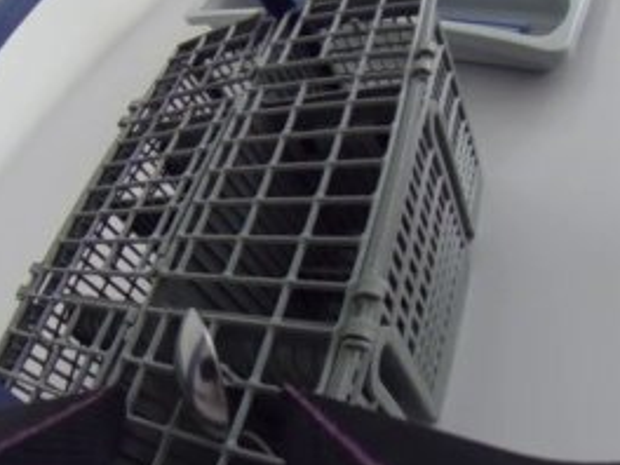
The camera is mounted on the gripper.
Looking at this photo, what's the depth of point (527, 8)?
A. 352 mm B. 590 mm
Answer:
A. 352 mm
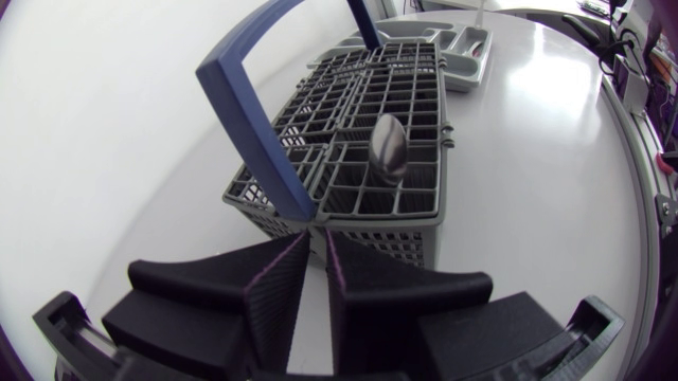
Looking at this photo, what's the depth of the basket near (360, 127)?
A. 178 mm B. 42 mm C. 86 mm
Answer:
A. 178 mm
